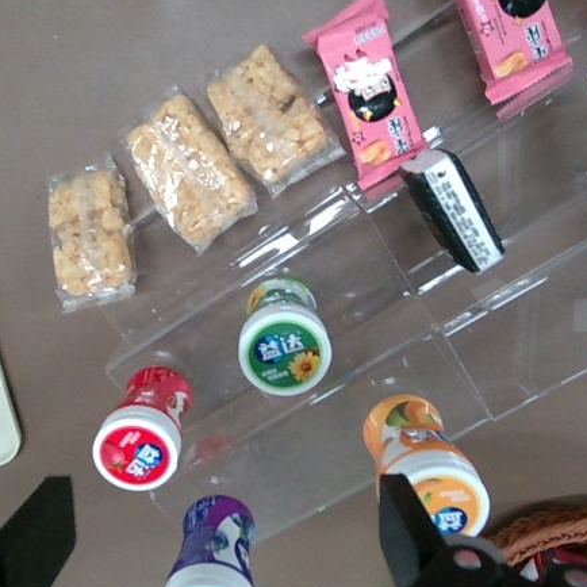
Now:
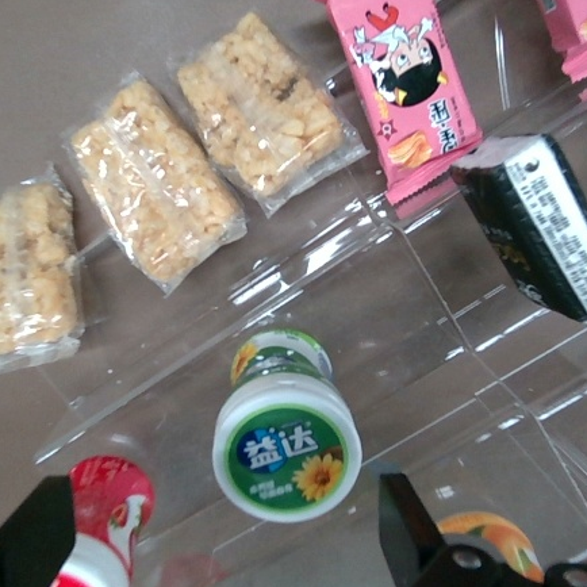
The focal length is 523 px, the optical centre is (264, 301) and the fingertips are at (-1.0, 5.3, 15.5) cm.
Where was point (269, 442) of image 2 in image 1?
[274, 344]
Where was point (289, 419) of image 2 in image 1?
[287, 330]
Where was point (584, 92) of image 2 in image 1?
[500, 112]
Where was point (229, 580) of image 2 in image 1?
[245, 443]
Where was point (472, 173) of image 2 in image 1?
[408, 175]
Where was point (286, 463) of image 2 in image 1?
[284, 357]
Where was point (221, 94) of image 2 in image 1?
[239, 107]
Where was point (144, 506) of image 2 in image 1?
[185, 400]
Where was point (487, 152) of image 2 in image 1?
[420, 160]
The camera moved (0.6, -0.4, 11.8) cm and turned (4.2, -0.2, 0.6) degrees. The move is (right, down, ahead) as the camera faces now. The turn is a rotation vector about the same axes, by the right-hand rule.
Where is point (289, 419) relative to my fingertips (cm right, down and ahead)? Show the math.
Match in image 1: (287, 330)
Lens distortion: small
Without the rotation = (287, 330) rotated by (-4.2, 0.2, -0.6) degrees = (289, 368)
Parallax in y = 368 − 419 = -51 px
Pixels from centre = 368 − 301 = 67 px
Depth = (focal length × move down − pixels from centre × move ahead) ÷ parallax = (523 × (-0.4) − 67 × 11.8) ÷ (-51) = (-209.2 − 790.6) ÷ (-51) = -999.8 ÷ (-51) = 19.6 cm
Right of the camera = (x − centre x) × depth ÷ focal length = (289 − 264) × 19.6 ÷ 523 = 0.9 cm
Down from the camera = (y − centre y) × depth ÷ focal length = (419 − 301) × 19.6 ÷ 523 = 4.4 cm
Offset = (right, down, depth) − fingertips = (0.9, 4.4, 19.6) − (-1.0, 5.3, 15.5) = (1.9, -0.9, 4.1) cm
Is that point where the fingertips would close? no
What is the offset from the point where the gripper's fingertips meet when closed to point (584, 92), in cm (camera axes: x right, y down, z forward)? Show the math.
Match in image 1: (500, 112)
Lens distortion: small
Without the rotation = (500, 112) rotated by (-4.2, 0.2, -0.6) degrees = (495, 152)
Parallax in x = 495 − 584 = -89 px
Pixels from centre = 495 − 264 = 231 px
Depth = (focal length × move right − pixels from centre × move ahead) ÷ parallax = (523 × 0.6 − 231 × 11.8) ÷ (-89) = (313.8 − 2725.8) ÷ (-89) = -2412 ÷ (-89) = 27.1 cm
Right of the camera ≈ 16.8 cm
Down from the camera ≈ -11.0 cm
Offset = (right, down, depth) − fingertips = (16.8, -11.0, 27.1) − (-1.0, 5.3, 15.5) = (17.8, -16.3, 11.6) cm
Is that point where the fingertips would close? no
